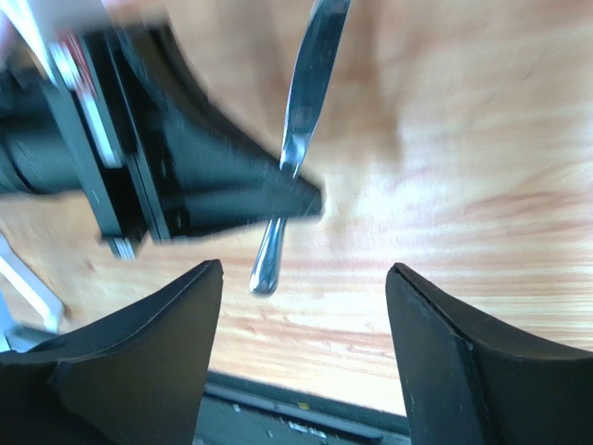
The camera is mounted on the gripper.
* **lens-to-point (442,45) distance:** 8.4 in
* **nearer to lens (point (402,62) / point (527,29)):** point (527,29)
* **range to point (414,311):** 4.2 in
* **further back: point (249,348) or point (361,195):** point (249,348)
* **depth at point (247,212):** 8.2 in
